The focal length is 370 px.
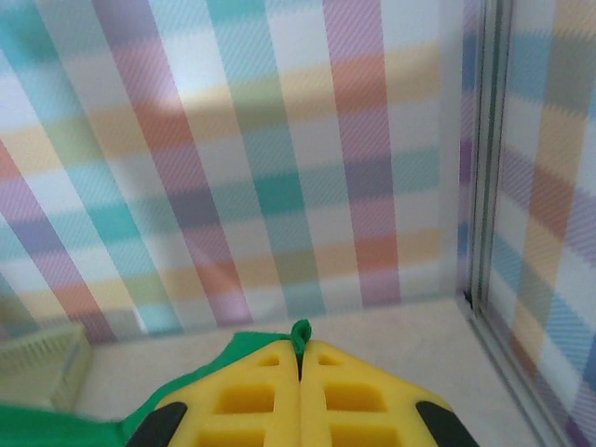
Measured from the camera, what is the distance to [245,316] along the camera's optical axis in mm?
862

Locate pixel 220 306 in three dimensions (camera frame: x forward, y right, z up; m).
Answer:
(0.851, -0.171, -0.191)

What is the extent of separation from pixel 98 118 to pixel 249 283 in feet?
1.443

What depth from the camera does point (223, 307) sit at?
852 millimetres

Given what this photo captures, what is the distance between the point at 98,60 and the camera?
0.601 meters

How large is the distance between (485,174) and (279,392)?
0.699m

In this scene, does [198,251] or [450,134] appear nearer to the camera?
[450,134]

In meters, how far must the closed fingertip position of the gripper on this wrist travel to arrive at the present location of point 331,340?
0.715

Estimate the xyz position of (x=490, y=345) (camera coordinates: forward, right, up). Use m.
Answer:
(0.676, 0.366, -0.226)

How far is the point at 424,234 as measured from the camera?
75.7cm

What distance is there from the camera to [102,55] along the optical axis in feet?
1.958

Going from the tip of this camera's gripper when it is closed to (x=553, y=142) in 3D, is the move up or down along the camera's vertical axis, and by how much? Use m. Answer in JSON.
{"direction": "up", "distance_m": 0.148}

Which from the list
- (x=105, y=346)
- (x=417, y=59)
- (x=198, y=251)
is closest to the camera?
(x=417, y=59)

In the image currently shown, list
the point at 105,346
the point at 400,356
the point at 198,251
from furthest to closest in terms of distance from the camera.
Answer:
the point at 105,346
the point at 198,251
the point at 400,356

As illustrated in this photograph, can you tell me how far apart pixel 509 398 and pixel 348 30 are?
0.642 m

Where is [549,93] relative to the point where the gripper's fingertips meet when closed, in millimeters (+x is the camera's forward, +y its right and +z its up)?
(392, 342, 211)

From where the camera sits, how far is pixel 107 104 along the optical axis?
63.4cm

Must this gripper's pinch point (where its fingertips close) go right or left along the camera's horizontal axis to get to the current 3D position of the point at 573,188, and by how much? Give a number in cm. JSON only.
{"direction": "right", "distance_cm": 36.1}

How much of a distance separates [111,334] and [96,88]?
58.7 centimetres

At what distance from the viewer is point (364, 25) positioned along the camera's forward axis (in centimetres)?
57.3

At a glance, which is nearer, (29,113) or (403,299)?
(29,113)

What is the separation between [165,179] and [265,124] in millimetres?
223

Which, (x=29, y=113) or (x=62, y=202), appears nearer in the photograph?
(x=29, y=113)

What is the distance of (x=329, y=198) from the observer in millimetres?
719

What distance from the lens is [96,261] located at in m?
0.793

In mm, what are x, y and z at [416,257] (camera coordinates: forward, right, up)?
(785, 264, -70)

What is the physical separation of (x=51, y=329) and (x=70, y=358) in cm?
20.3
